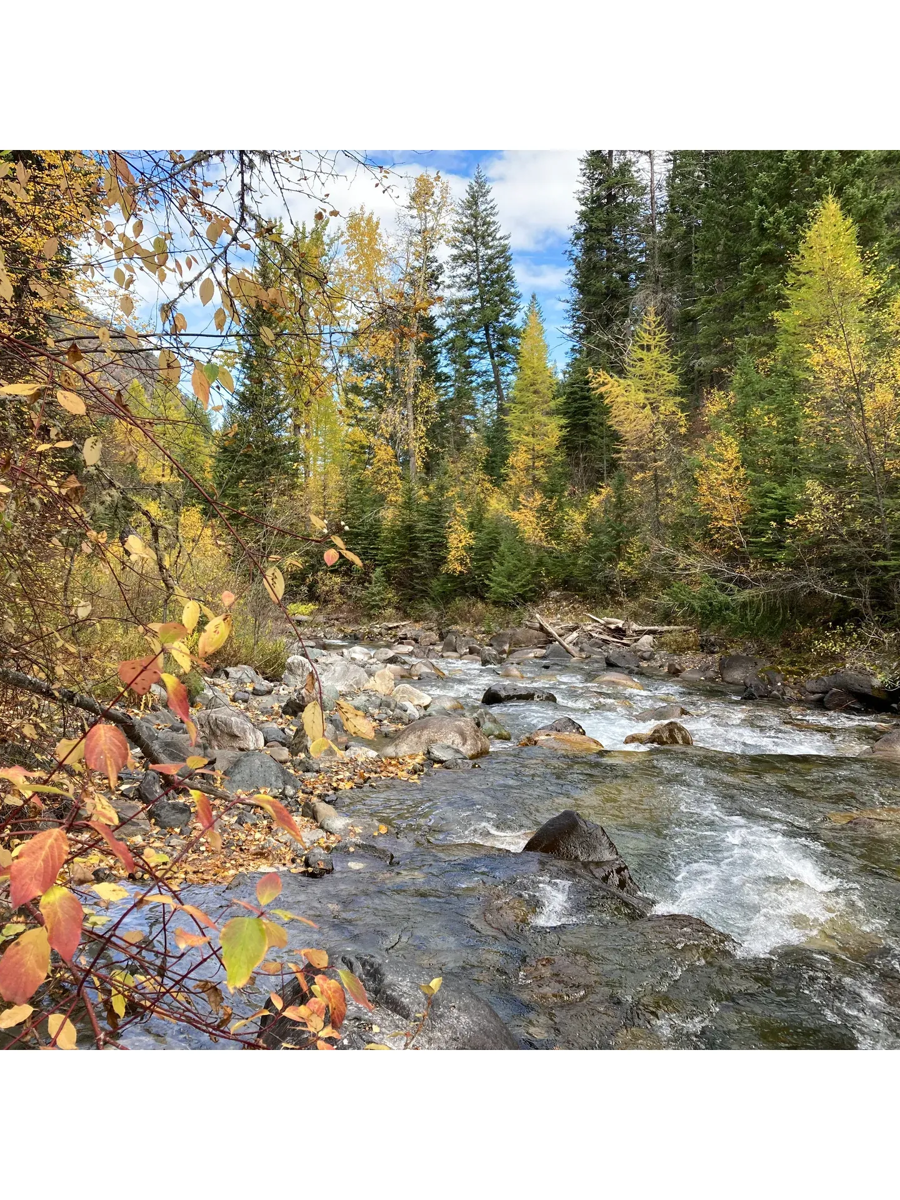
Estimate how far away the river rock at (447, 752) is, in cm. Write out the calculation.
Edges: (428, 748), (466, 760)
Actual size ≈ 30.3 cm
Size in pixels = √((466 - 428)² + (760 - 748)²) = 40 px
Focal length ≈ 690 px
Distance = focal length × actual size / size in pixels = 690 × 30.3 / 40 = 522.7 cm
